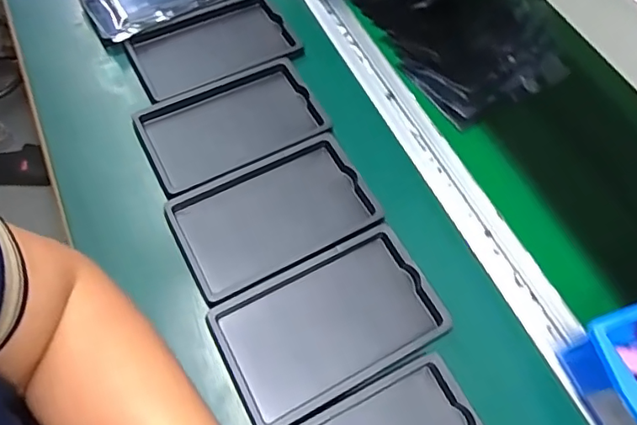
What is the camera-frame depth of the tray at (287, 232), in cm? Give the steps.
Opposite edges: (185, 257), (357, 174)
Actual span parallel to the image plane ≈ 15.5 cm
Span in the image = √((357 - 185)² + (257 - 174)²) = 191 px
Focal length ≈ 530 px
Distance from the camera = focal length · actual span / span in the image = 530 · 15.5 / 191 = 43.0 cm
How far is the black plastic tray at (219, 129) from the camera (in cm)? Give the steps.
Opposite edges: (149, 159), (307, 90)
Actual span parallel to the image plane ≈ 15.8 cm
Span in the image = √((307 - 149)² + (159 - 90)²) = 172 px
Distance from the camera = focal length · actual span / span in the image = 530 · 15.8 / 172 = 48.7 cm
